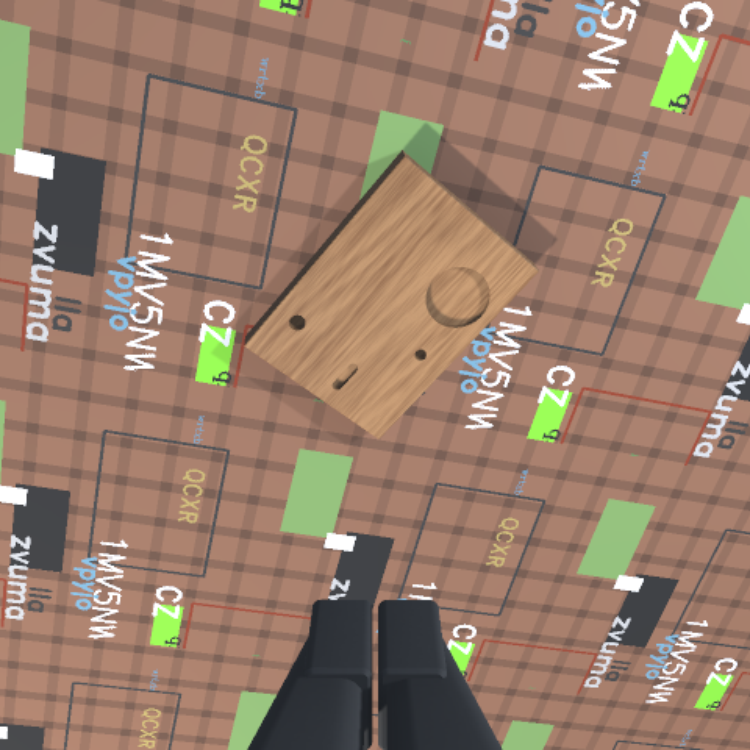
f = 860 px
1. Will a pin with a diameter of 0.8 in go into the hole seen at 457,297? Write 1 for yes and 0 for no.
1
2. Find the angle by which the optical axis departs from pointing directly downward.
27°.
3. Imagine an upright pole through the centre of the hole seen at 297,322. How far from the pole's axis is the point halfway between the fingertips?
3.8 in.
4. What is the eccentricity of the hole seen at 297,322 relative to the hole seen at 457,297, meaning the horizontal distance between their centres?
3.4 in.
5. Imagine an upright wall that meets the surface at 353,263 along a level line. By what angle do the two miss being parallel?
90°.
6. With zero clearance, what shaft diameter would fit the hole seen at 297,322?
0.3 in.
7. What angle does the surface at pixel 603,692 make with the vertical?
90°.
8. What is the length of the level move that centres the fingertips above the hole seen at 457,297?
4.4 in.
